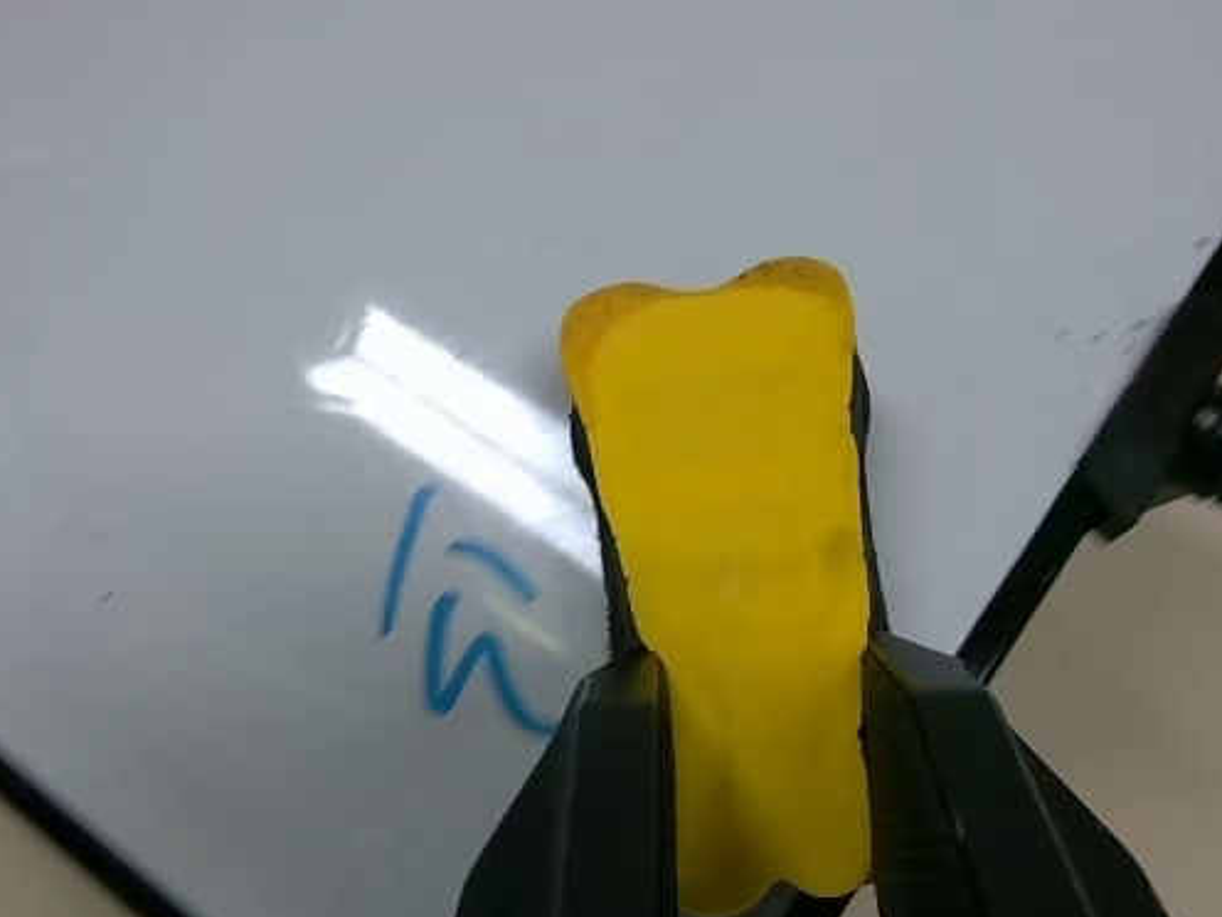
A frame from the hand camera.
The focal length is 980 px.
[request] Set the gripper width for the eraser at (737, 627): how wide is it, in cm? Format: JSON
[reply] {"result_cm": 2.9}
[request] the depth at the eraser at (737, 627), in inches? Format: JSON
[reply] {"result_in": 4.0}
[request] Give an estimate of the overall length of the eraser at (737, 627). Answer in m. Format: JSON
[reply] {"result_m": 0.065}
